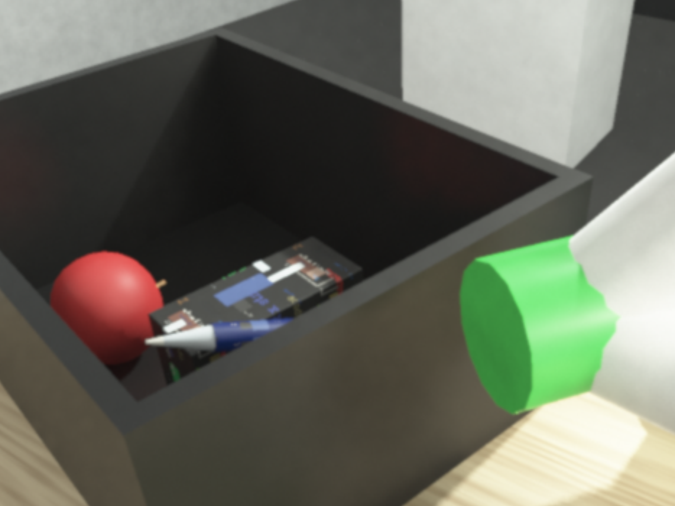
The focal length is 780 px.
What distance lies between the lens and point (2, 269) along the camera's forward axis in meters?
0.411

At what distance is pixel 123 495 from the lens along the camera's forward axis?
1.192 ft

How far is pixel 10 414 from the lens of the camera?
56.3cm

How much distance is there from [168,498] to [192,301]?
0.688ft

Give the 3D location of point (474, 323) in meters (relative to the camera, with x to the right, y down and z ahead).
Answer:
(0.064, 0.033, 0.365)

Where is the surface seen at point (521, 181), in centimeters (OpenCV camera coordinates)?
(11.2, -4.3, 48.3)

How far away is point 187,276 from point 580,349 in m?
0.440

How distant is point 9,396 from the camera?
0.579 m

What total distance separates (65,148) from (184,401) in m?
0.403

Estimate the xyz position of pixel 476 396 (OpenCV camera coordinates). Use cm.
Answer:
(8.5, 8.8, 47.4)

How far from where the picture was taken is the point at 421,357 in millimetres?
418

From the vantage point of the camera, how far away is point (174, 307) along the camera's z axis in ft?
1.724

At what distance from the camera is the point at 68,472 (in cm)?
49.3

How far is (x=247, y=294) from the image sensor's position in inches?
20.98

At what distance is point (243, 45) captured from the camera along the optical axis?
2.227 ft
